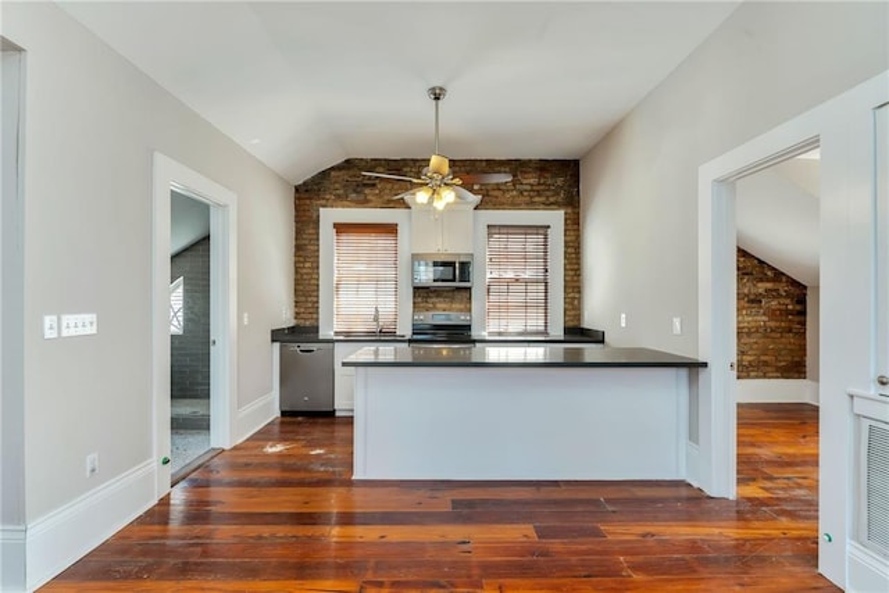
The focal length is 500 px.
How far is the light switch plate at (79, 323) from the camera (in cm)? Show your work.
Opposite edges: (60, 325), (97, 324)
Physical size ≈ 18.5 cm
Size in pixels = sqrt((97 - 60)^2 + (325 - 324)^2) = 37 px
Depth = focal length * physical size / size in pixels = 500 * 18.5 / 37 = 250.0 cm
